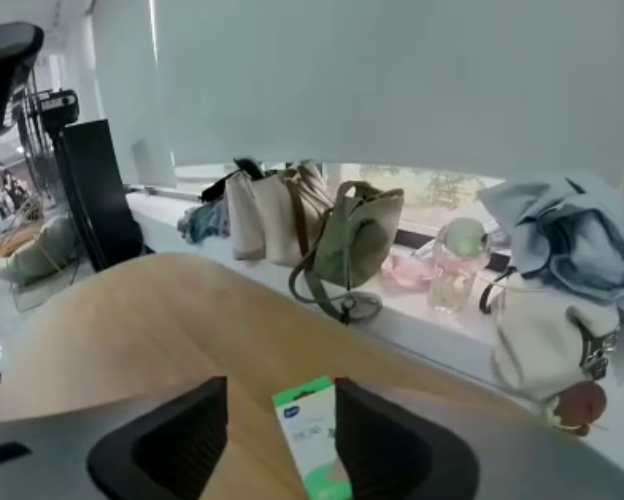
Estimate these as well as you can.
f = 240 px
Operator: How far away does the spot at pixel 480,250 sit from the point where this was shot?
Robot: 386 millimeters
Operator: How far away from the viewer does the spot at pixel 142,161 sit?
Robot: 1503 millimeters
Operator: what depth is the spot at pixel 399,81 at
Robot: 508 millimeters
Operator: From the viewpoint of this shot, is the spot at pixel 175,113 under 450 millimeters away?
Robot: No
